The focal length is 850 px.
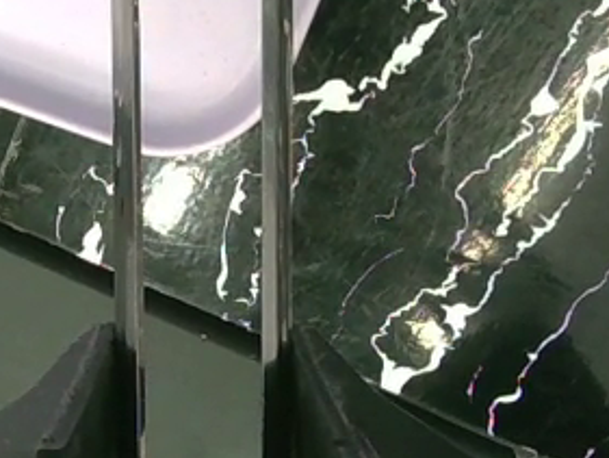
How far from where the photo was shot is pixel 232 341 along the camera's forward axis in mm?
270

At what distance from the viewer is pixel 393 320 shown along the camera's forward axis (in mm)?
269

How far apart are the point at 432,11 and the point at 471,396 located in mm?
125

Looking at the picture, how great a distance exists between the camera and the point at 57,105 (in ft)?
0.75

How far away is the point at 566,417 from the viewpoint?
287mm

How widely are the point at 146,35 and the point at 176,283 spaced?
3.07 inches

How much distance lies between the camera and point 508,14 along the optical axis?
22.9 cm

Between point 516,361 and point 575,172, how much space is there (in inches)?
2.55

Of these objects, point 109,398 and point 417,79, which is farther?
point 417,79

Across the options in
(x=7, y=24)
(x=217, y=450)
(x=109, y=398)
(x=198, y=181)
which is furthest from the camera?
(x=217, y=450)

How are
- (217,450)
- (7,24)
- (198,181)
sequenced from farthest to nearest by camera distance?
1. (217,450)
2. (198,181)
3. (7,24)

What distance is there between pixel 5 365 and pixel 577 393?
186 millimetres

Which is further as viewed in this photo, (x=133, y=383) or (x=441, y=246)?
(x=441, y=246)

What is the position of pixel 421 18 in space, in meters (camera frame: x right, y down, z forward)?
(0.030, -0.055, 0.229)

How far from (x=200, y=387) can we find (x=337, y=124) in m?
0.10

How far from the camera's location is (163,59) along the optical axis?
22.8 cm

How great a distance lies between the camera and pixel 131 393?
0.14 m

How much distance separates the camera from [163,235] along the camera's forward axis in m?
0.26

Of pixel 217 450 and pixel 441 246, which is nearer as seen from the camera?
pixel 441 246

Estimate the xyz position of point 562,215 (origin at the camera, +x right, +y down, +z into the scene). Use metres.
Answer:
(0.074, -0.004, 0.255)

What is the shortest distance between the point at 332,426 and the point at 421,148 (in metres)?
0.15

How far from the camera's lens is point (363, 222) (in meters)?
0.25

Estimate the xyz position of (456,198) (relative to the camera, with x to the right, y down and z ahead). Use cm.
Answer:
(4.3, -0.9, 25.1)
